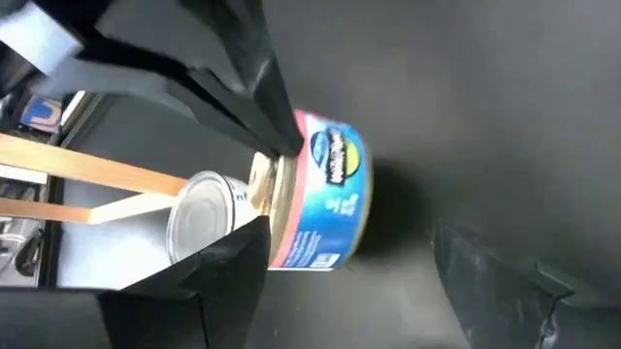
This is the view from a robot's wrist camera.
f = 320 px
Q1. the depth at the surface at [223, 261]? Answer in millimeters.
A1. The depth is 69 mm.

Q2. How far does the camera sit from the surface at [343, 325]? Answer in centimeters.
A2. 18.7 cm or so.

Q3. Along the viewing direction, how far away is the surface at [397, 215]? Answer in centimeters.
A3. Close to 18.6 cm.

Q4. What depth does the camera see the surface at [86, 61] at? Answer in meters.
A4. The camera is 0.083 m from the surface at [86, 61].

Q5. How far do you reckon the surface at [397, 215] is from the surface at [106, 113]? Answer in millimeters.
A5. They're about 492 mm apart.

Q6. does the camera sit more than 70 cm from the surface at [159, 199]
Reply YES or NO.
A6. NO

